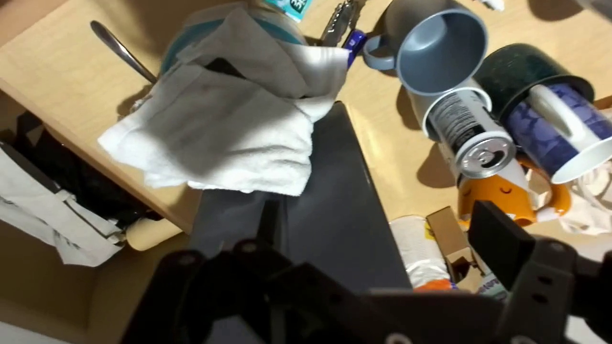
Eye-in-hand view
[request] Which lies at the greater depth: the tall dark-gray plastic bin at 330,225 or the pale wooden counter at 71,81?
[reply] Probably the pale wooden counter.
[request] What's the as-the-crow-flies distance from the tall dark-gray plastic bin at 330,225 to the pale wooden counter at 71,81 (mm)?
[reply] They're about 364 mm apart.
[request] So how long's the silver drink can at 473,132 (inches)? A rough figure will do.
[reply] Probably 4 in.
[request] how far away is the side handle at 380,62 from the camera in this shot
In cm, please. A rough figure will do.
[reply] Looks like 36 cm.
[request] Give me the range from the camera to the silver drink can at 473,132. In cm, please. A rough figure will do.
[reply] Roughly 35 cm.
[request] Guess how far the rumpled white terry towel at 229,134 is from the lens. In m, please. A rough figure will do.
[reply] 0.35 m.
